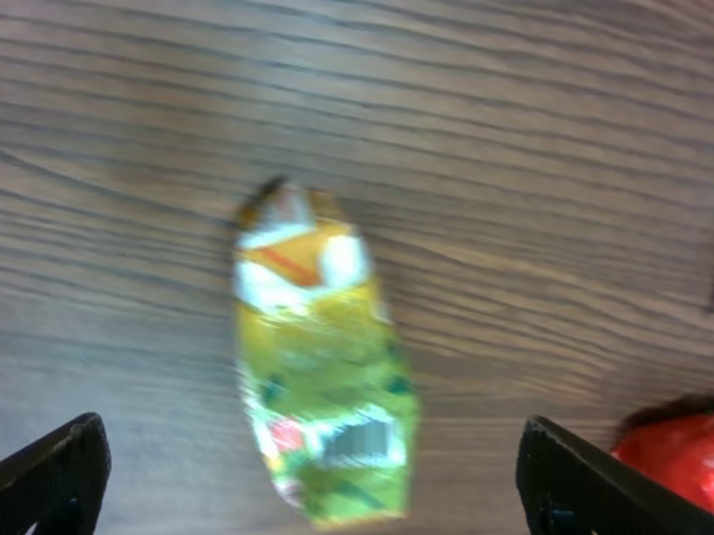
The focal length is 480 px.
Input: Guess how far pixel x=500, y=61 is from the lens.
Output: 8.0 inches
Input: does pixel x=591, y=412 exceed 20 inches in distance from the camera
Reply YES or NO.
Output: NO
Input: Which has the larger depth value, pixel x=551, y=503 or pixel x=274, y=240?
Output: Pixel x=274, y=240
